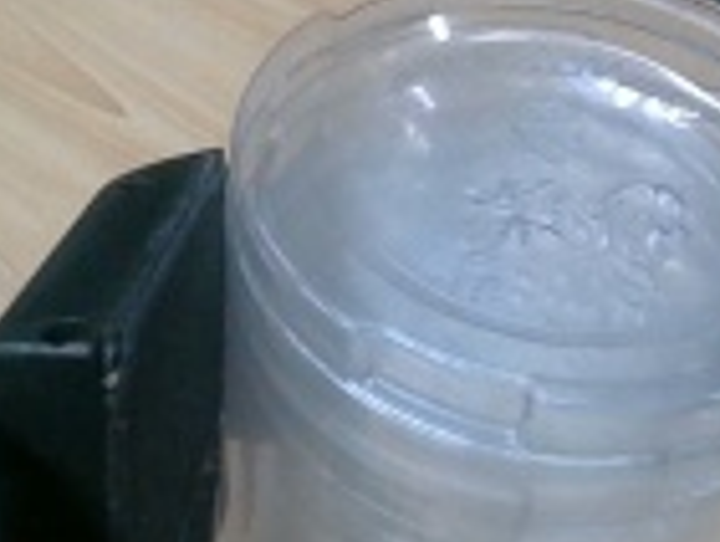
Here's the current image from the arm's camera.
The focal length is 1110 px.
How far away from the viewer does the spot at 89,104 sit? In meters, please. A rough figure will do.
Estimated at 0.37 m.
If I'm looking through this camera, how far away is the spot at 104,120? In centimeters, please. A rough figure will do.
The spot at 104,120 sits about 37 cm away.
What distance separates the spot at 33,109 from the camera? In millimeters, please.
Approximately 367 mm.
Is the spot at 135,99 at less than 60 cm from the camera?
Yes
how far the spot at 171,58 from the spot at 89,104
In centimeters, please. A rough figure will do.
That's roughly 3 cm.
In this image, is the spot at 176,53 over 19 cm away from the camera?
Yes
